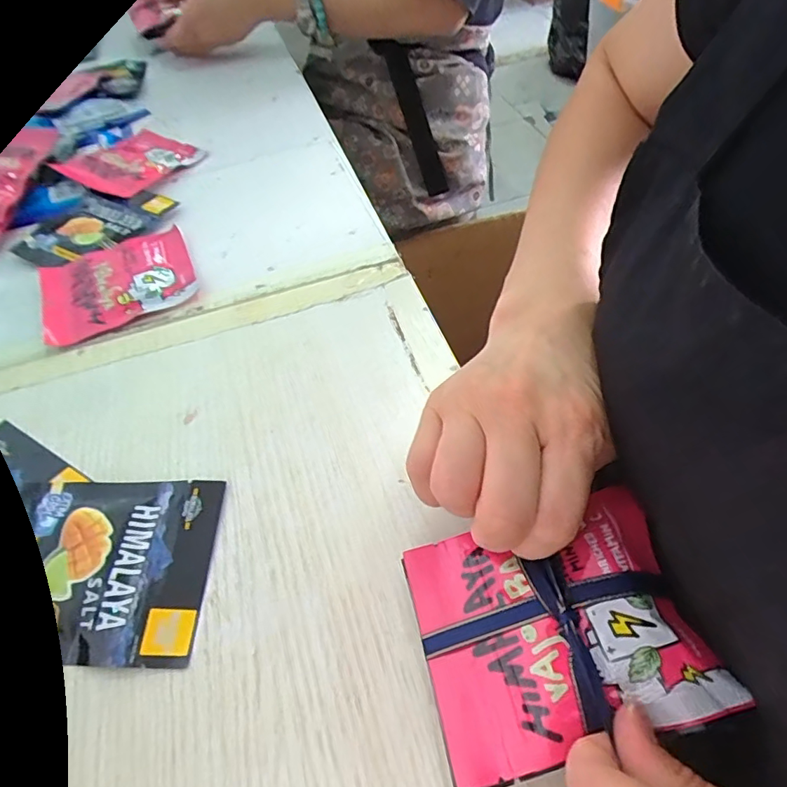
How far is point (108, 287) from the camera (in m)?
0.377
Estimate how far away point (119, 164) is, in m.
0.477
